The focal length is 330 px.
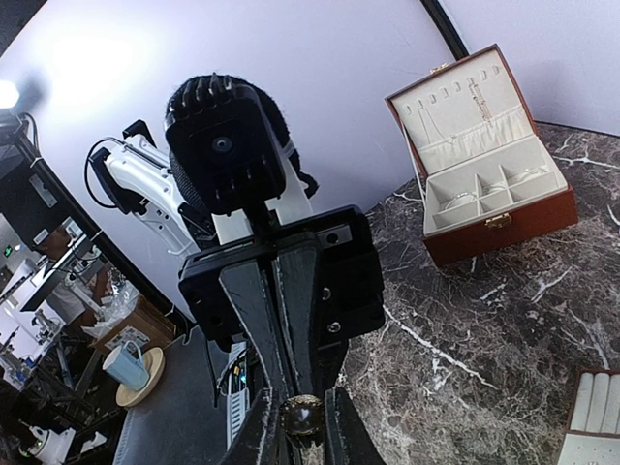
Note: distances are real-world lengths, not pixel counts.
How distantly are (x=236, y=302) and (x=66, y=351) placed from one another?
4094 mm

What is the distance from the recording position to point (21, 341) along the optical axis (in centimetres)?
254.0

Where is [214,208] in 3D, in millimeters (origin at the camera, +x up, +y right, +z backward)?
(10, -37, -138)

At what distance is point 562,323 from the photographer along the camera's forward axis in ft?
0.905

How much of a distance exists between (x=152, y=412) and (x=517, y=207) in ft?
2.640

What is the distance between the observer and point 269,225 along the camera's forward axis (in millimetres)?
171

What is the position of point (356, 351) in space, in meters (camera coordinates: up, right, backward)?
(-0.170, 0.079, -0.456)

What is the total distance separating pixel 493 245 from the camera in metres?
0.421

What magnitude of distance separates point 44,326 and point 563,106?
4.249 m

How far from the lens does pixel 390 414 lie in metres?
0.338

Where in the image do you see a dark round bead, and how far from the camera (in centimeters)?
[303, 415], 7.8 centimeters

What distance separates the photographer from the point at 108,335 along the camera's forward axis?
801 mm

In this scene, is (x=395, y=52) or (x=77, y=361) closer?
(x=395, y=52)

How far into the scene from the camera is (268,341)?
11.9 cm

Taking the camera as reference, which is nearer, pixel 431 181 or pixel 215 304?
pixel 215 304

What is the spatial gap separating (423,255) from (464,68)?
332 mm

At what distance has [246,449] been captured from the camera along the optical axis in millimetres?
61

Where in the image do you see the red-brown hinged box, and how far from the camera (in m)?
[495, 228], 0.402 m

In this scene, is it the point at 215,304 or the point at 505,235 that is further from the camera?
the point at 505,235
